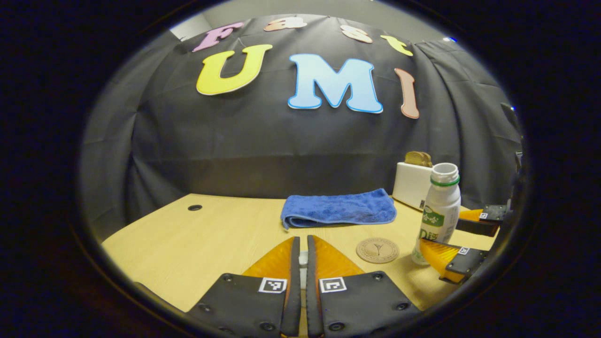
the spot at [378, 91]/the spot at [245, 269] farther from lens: spot at [378, 91]
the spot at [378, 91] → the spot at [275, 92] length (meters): 0.432
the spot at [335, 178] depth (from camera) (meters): 0.569
